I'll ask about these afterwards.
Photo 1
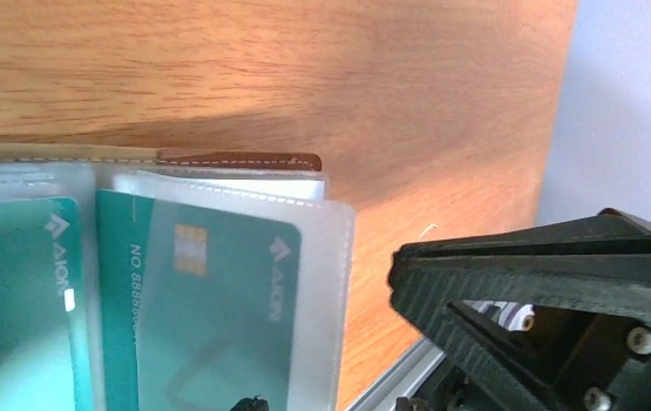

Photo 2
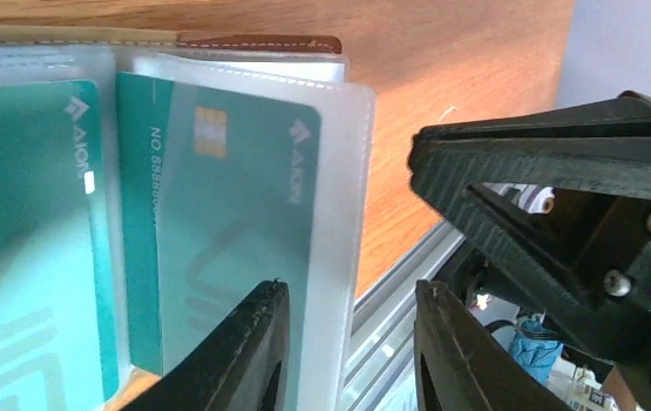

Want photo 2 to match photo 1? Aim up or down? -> up
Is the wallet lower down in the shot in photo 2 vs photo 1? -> no
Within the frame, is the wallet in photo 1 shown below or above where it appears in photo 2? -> below
